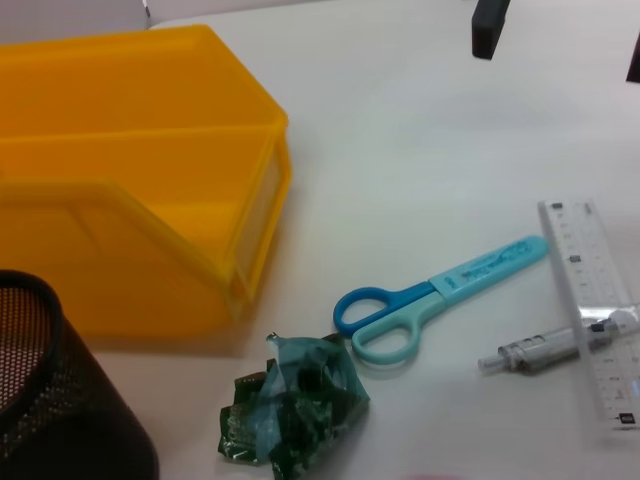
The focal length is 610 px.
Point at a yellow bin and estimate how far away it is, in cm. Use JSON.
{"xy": [145, 169], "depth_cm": 40.0}
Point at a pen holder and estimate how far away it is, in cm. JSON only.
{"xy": [67, 425], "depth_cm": 20.9}
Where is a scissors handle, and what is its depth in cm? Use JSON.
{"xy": [412, 317], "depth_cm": 30.7}
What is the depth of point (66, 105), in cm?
38.1
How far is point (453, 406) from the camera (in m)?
0.275
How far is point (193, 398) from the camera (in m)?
0.302
